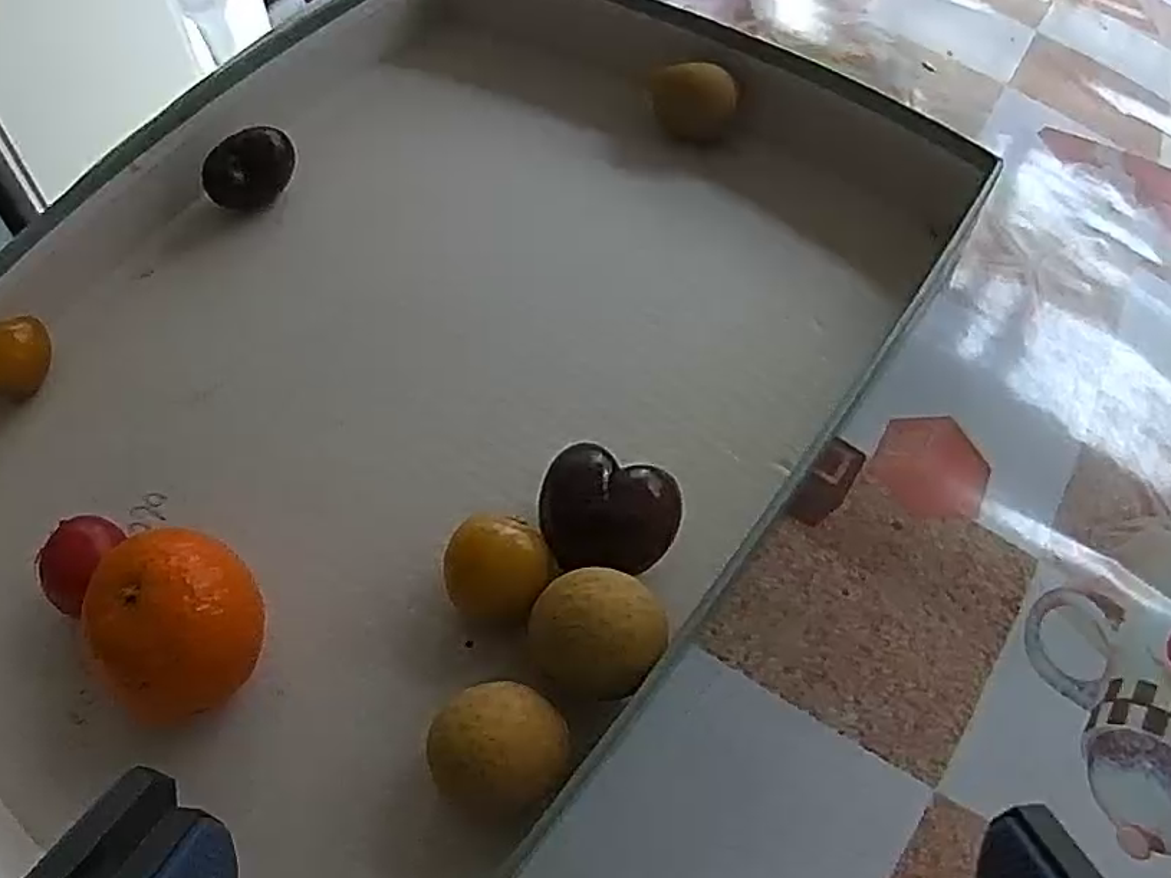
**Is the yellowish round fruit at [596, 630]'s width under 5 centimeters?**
yes

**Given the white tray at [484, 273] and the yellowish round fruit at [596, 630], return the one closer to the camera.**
yellowish round fruit

